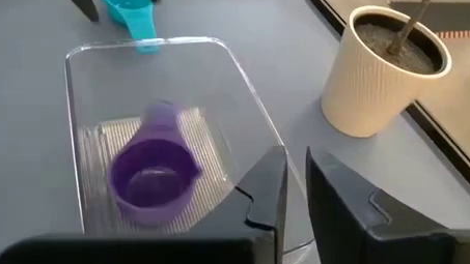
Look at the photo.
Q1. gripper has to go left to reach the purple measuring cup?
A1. Yes.

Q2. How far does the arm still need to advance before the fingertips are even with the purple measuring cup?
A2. 0.196 m.

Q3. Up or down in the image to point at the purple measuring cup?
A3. Down.

